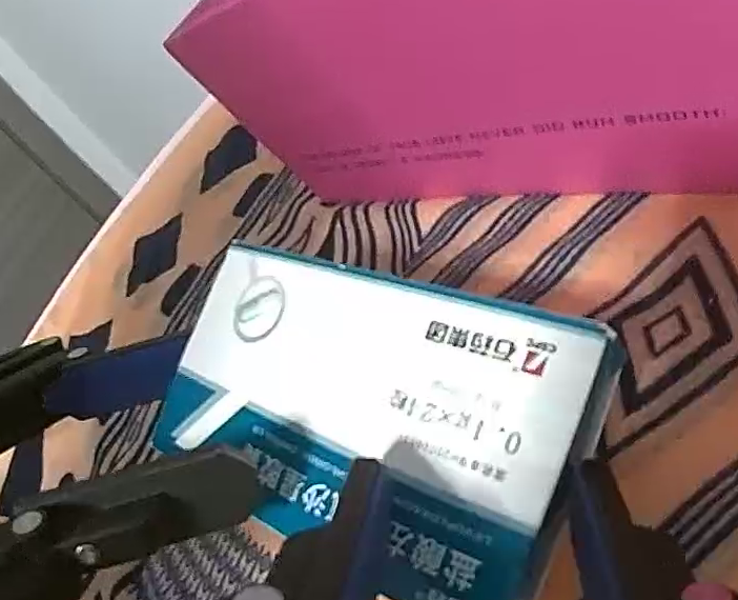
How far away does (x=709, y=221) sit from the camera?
15.8 centimetres

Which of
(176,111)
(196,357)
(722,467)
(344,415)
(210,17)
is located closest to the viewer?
(722,467)

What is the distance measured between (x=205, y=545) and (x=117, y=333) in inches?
7.54

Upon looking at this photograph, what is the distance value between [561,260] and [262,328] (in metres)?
0.089

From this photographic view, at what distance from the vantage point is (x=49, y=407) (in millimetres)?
185

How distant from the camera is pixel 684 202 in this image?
0.169 meters

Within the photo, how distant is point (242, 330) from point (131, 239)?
0.315 meters

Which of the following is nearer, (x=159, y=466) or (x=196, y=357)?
(x=159, y=466)

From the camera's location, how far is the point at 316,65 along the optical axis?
0.205 meters

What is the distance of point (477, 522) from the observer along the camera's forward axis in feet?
0.383

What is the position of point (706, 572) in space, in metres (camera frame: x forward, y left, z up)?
(0.108, -0.066, -0.055)

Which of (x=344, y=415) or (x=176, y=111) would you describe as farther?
(x=176, y=111)

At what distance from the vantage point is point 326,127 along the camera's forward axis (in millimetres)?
239

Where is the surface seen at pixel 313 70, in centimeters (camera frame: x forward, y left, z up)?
(20.8, 2.0, 7.7)

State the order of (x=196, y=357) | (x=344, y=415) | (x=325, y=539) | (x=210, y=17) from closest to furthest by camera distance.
(x=325, y=539) → (x=344, y=415) → (x=196, y=357) → (x=210, y=17)

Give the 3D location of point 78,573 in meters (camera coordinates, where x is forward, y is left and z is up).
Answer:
(0.114, 0.061, -0.054)

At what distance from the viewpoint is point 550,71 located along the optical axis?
0.517 feet

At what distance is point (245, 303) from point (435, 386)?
0.216 feet

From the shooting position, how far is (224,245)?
0.339 metres

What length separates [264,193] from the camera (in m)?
0.349

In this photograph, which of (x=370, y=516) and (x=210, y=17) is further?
(x=210, y=17)

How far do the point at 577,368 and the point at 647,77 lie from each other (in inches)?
3.14

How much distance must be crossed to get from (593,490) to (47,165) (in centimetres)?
148.9
